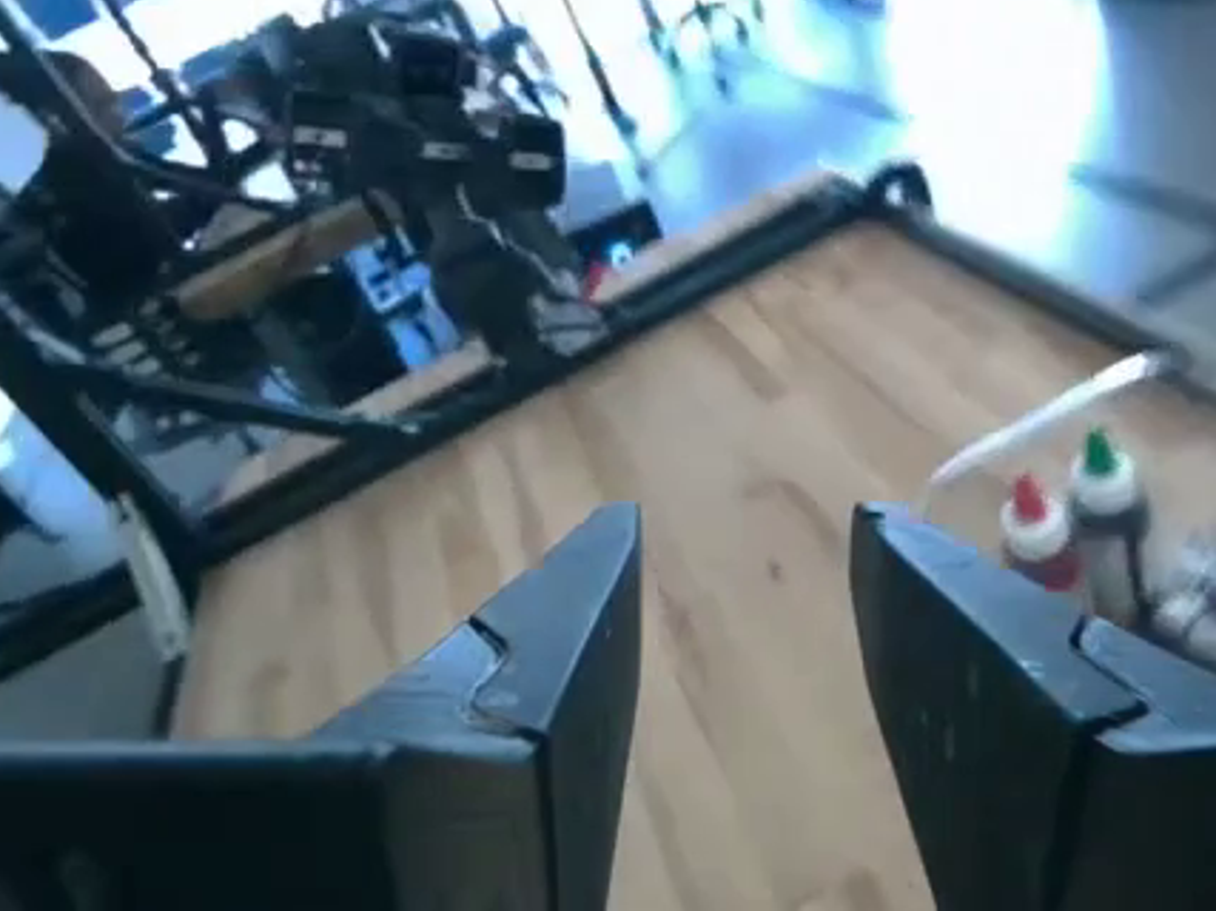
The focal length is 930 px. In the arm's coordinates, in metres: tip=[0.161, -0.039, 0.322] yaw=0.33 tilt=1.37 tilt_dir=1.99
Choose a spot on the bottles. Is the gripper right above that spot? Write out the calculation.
Bottles: at (1094, 528)
Spot straight below the gripper: below the image
Offset right in the image ≈ 0.079 m
Offset up in the image ≈ 0.236 m
Image right, in the arm's axes = (cos(yaw), sin(yaw)) = (cos(0.33), sin(0.33)) = (0.946, 0.324)
Image up, in the arm's axes = (-sin(yaw), cos(yaw)) = (-0.324, 0.946)
Move = offset right × image right + offset up × image up = 0.079 × (0.946, 0.324) + 0.236 × (-0.324, 0.946) = (-0.002, 0.249) m
Target = tip + move = (0.161, -0.039) + (-0.002, 0.249) = (0.159, 0.210) m
Distance to move = √((-0.002)² + 0.249²) = 0.249 m
Lined up (within 0.02 m)? 0.249 ≥ 0.02, so no
